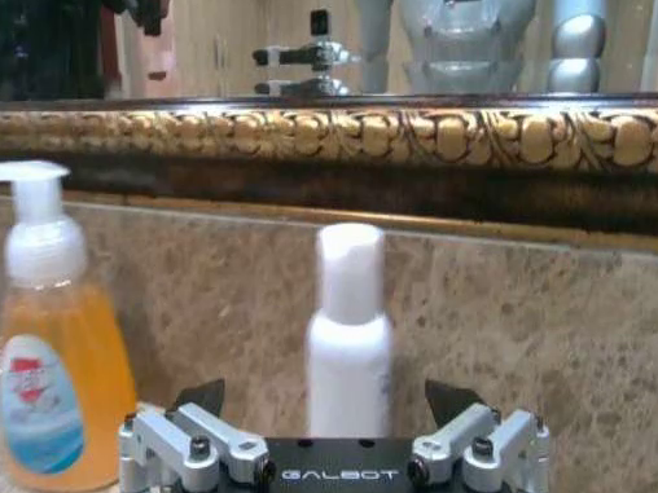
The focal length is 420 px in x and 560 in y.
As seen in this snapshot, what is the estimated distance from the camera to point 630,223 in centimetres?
21.0

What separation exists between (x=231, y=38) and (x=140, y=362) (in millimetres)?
2237

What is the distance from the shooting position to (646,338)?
21.9cm

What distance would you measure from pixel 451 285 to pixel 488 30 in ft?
2.463

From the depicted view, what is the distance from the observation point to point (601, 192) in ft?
0.681

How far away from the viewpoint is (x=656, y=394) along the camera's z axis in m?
0.223

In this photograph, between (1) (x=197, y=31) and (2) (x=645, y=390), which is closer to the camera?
(2) (x=645, y=390)

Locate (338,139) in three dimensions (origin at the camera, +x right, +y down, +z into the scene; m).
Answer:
(0.005, -0.044, 0.231)

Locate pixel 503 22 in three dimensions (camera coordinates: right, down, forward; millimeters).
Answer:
(346, -336, 865)

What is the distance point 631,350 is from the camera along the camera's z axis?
0.730 ft

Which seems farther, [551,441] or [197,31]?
[197,31]

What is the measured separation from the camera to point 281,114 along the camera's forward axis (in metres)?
0.240

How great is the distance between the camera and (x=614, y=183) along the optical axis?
20.4 cm

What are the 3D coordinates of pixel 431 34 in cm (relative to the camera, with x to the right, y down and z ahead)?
(21.4, -33.4, 90.0)

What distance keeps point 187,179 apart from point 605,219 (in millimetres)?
237

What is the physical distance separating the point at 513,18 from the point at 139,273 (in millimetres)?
845

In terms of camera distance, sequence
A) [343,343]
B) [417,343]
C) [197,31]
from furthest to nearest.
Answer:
1. [197,31]
2. [417,343]
3. [343,343]

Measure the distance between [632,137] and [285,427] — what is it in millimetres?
232

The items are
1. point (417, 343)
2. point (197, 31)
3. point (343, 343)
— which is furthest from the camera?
point (197, 31)

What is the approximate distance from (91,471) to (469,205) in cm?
25.9

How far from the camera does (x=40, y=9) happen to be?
1095 millimetres

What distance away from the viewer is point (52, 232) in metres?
0.243
